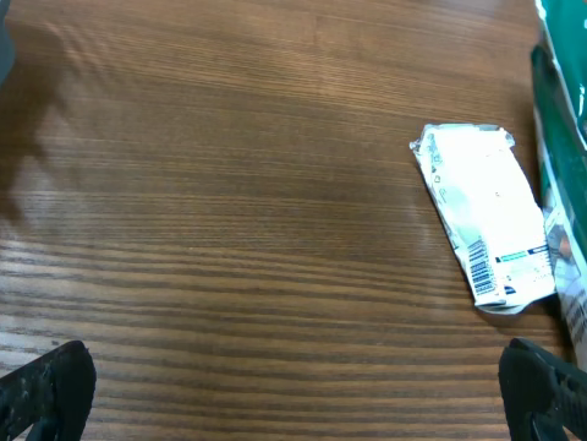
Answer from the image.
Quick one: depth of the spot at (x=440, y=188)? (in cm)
About 24.0 cm from the camera.
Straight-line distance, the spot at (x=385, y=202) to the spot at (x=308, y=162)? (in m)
They're about 0.055 m apart.
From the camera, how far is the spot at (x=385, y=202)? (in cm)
About 25.2 cm from the camera.
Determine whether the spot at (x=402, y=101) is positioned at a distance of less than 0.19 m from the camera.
Nope
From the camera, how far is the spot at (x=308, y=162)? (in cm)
Looks like 25.5 cm.
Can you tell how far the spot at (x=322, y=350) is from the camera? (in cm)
The depth is 19.8 cm.
